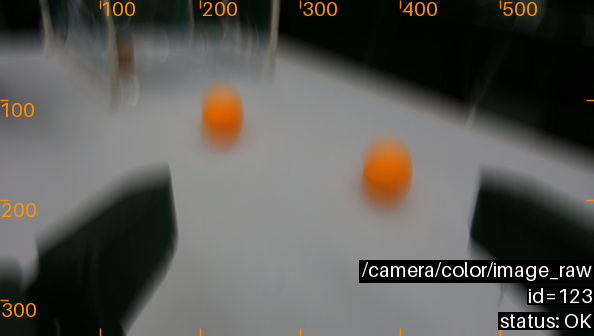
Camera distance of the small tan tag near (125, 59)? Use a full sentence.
The scene depth at the small tan tag near (125, 59) is 32.8 cm.
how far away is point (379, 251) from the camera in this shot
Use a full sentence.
Point (379, 251) sits 20.9 cm from the camera.
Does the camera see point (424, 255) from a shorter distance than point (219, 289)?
nope
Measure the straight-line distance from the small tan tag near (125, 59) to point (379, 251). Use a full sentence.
The estimated distance from point (379, 251) to the small tan tag near (125, 59) is 32.2 cm.
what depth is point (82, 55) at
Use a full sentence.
The picture puts point (82, 55) at a depth of 38.0 cm.
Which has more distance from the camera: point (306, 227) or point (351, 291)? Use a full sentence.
Of point (351, 291) and point (306, 227), the one with the larger depth is point (306, 227).
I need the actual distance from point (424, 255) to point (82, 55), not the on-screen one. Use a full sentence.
In the real scene, point (424, 255) and point (82, 55) are separated by 44.6 cm, point to point.
